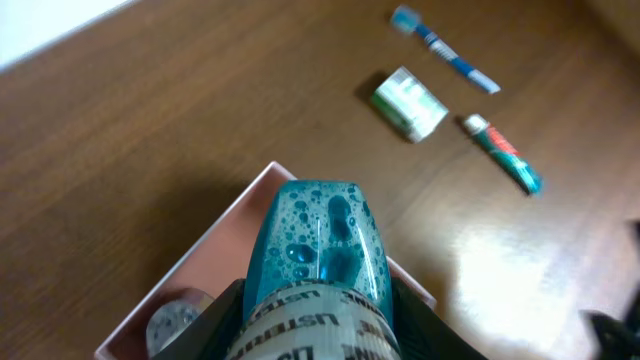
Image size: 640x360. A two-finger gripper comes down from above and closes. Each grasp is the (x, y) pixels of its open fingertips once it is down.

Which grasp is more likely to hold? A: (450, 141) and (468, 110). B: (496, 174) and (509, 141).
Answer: B

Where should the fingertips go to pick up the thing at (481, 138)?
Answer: [[489, 169], [511, 140]]

